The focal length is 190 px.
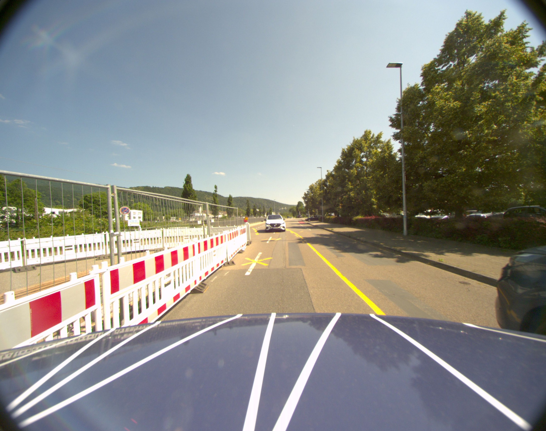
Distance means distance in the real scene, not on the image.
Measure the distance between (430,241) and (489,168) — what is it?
12.4ft

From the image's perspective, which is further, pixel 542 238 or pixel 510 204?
pixel 510 204

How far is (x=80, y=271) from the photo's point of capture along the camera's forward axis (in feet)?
21.9

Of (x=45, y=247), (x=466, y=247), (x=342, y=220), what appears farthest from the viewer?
(x=342, y=220)

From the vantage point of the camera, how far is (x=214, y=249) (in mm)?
5405

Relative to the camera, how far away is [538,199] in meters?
7.82

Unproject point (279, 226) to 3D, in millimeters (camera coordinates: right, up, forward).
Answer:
(536, -820, 17740)

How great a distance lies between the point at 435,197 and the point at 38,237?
21.3 metres

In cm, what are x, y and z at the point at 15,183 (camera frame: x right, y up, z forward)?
(-8279, 1083, 6150)

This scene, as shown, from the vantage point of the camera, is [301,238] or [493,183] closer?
[493,183]

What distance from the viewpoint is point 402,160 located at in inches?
462

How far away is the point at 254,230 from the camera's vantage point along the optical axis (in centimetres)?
2262

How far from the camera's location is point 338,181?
25.1 meters

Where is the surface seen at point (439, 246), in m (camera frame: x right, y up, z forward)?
(7.33, -1.27, 8.50)

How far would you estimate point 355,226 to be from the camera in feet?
64.8

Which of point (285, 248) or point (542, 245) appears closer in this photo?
point (542, 245)

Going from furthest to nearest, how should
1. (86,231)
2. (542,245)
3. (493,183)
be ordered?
(86,231) → (493,183) → (542,245)

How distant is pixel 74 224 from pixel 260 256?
603 inches

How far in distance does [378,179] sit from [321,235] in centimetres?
632

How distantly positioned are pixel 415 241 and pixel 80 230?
68.3 feet

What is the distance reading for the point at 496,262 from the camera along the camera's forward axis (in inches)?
227

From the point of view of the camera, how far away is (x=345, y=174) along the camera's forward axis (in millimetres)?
22598

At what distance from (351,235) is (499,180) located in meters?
7.55
